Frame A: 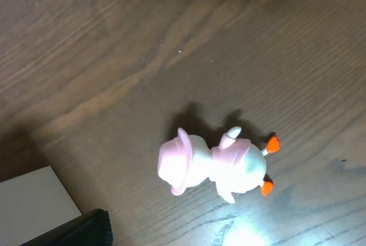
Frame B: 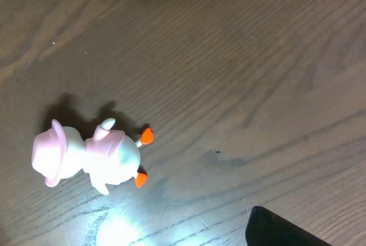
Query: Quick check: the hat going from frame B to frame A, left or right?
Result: right
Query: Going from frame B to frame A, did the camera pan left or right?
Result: left
